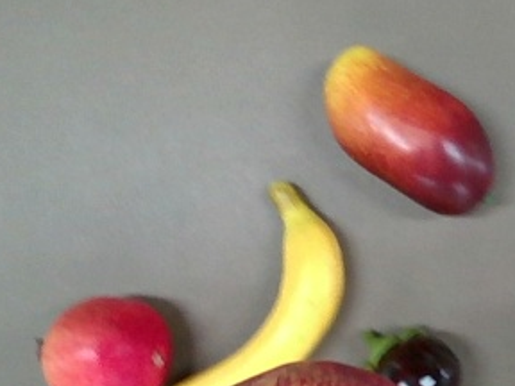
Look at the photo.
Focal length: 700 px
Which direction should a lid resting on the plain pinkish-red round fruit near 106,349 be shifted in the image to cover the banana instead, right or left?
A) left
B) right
B) right
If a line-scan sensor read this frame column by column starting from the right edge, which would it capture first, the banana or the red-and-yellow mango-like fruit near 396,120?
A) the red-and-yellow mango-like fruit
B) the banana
A) the red-and-yellow mango-like fruit
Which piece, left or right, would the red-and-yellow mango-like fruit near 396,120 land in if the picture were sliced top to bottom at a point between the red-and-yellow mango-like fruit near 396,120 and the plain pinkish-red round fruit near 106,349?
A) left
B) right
B) right
